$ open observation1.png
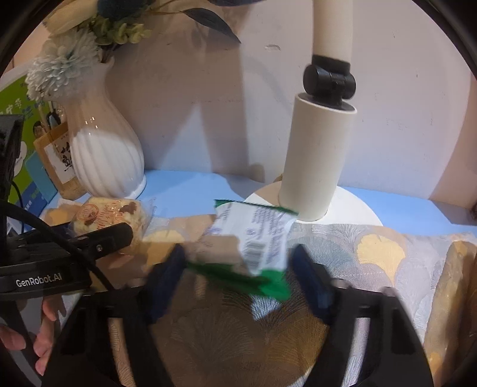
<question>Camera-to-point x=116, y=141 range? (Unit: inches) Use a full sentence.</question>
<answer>Along the camera's viewing axis, point x=116, y=141 is 6.0 inches out.</answer>
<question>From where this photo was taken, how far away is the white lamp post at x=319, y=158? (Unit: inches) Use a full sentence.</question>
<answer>The white lamp post at x=319, y=158 sits 4.4 inches from the camera.</answer>
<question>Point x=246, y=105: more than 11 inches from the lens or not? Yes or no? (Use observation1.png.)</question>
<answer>no</answer>
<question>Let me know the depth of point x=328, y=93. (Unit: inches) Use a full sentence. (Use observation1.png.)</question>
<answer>In camera coordinates, point x=328, y=93 has a depth of 3.5 inches.</answer>
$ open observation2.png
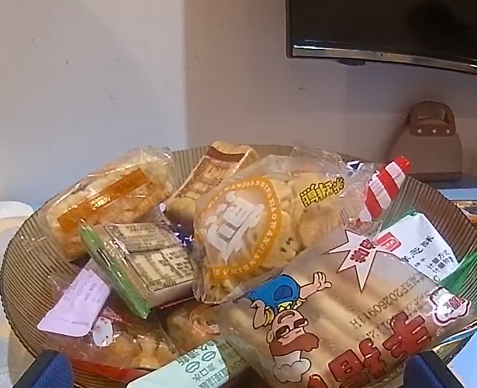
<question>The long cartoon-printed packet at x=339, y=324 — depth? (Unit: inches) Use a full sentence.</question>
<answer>In this image, the depth of the long cartoon-printed packet at x=339, y=324 is roughly 4.9 inches.</answer>
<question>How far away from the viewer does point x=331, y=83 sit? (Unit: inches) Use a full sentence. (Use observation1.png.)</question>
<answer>The estimated depth of point x=331, y=83 from the camera is 3.3 inches.</answer>
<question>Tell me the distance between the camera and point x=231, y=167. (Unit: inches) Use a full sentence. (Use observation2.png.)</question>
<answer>The scene depth at point x=231, y=167 is 10.7 inches.</answer>
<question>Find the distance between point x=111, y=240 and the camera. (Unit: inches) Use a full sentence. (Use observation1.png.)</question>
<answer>The distance between the camera and point x=111, y=240 comes out to 4.0 inches.</answer>
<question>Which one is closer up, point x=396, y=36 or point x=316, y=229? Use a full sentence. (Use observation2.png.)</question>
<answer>Between point x=396, y=36 and point x=316, y=229, the lens is nearest to point x=316, y=229.</answer>
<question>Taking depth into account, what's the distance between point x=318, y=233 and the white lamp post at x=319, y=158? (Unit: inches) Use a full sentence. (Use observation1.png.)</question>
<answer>The vector from point x=318, y=233 to the white lamp post at x=319, y=158 has a length of 2.4 inches.</answer>
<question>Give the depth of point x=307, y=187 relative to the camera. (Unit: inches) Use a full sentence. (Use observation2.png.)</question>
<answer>Point x=307, y=187 has a depth from the camera of 7.0 inches.</answer>
